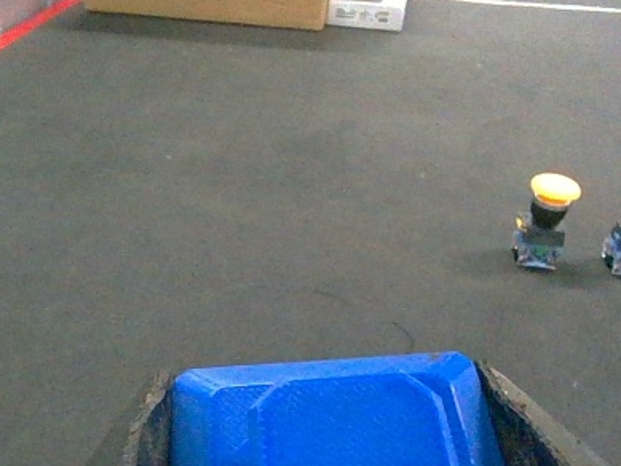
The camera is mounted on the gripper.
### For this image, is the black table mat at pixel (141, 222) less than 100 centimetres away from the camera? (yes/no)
yes

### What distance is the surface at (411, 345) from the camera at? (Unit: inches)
19.3 inches

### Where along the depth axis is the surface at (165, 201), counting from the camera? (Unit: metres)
0.648 metres

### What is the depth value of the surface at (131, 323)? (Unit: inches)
19.2 inches

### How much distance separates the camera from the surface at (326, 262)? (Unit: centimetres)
57.3 centimetres

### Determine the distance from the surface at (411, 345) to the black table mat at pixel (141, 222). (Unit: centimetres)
28.4 centimetres

